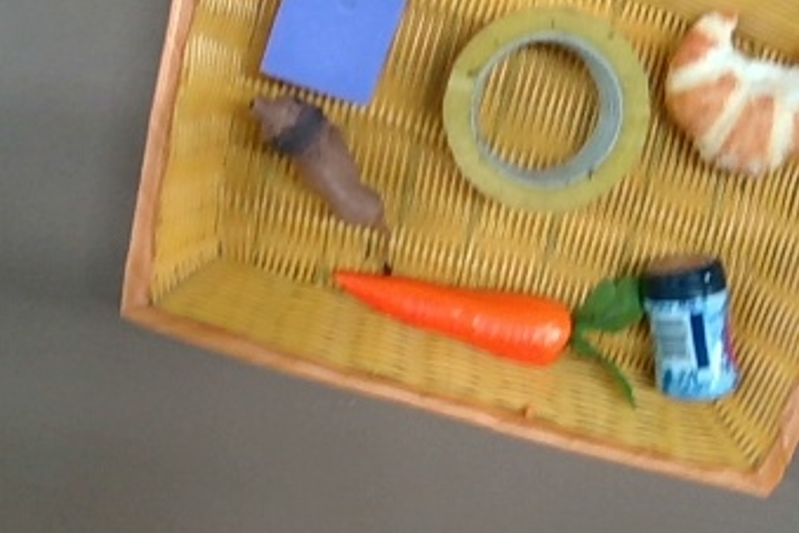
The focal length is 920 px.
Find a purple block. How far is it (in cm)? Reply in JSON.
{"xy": [338, 15], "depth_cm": 46.3}
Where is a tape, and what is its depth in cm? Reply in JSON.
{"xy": [580, 180], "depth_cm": 50.0}
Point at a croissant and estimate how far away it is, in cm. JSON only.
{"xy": [753, 112], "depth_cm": 49.2}
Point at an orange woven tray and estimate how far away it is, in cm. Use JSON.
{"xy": [234, 258], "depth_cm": 55.3}
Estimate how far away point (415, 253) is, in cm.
55.8
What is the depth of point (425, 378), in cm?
52.3
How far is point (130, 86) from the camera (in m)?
0.538
